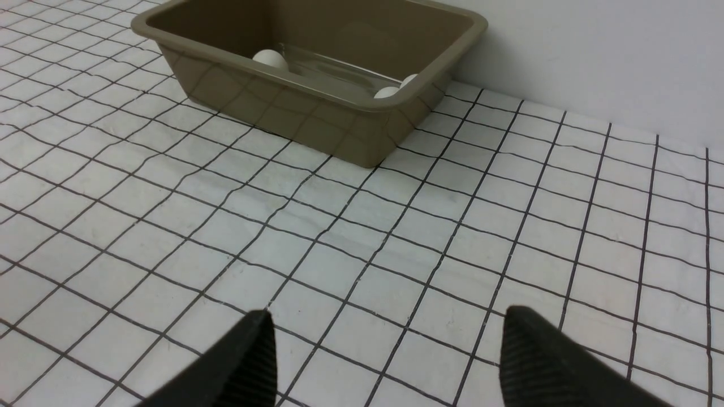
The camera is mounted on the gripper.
- Range to the spot at (619,293)? Answer in a sentence.
- Its depth is about 383 millimeters.
- What's the as-the-crow-flies distance from the spot at (325,193) to the spot at (286,139)? Answer in a sentence.
- That's roughly 95 millimeters.
- Relative to the camera, is the spot at (268,125) farther off than the spot at (103,223)? Return a boolean.
- True
